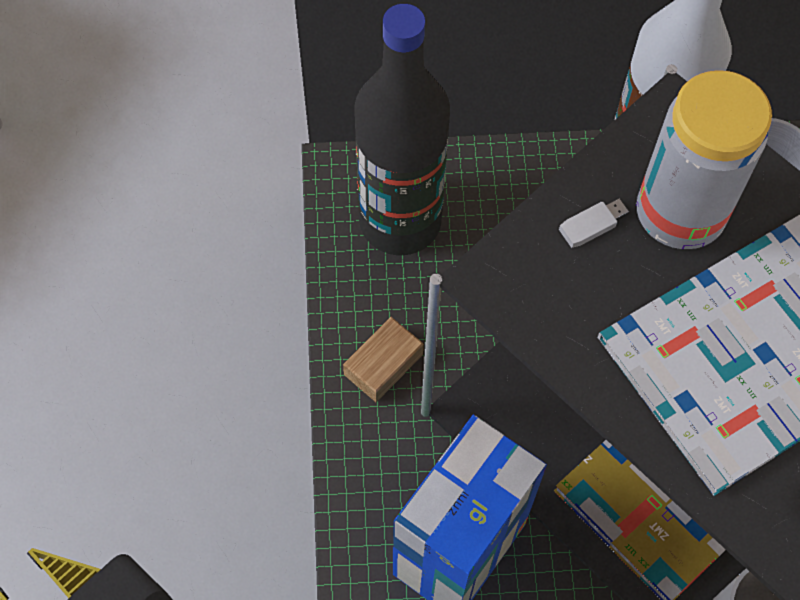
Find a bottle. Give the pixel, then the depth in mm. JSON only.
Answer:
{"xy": [401, 141], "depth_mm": 1032}

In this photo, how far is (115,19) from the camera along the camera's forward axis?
207.3 cm

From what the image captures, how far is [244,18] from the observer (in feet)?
6.810

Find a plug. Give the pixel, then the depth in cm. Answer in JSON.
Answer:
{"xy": [592, 222], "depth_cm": 91.0}

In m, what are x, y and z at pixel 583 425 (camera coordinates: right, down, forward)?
(0.157, 0.107, 1.134)

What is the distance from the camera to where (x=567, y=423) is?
3.723ft

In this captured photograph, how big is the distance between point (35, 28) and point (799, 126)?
1.265m

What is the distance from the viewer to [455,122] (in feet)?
5.962

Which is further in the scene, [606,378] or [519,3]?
[519,3]

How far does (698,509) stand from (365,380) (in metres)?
0.369

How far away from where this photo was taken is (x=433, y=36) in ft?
5.357

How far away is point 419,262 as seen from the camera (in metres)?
1.204

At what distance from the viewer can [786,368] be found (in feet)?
2.840

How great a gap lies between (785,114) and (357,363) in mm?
970

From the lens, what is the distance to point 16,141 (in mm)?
1980

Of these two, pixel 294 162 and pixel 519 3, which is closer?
pixel 519 3

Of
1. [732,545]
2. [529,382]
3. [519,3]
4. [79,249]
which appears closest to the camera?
[732,545]

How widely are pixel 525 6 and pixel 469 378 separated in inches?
24.14

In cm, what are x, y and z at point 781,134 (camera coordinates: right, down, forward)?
(33.8, -14.7, 117.7)
